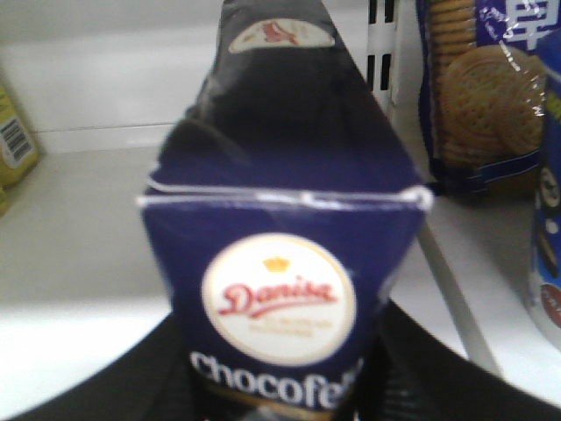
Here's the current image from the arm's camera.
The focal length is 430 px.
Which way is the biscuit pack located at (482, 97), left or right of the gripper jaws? right
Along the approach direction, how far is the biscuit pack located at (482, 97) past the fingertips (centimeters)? 12.6
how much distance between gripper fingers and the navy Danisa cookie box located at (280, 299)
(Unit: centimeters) 6.0
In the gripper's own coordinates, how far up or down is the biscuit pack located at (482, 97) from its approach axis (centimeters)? up: 3.9
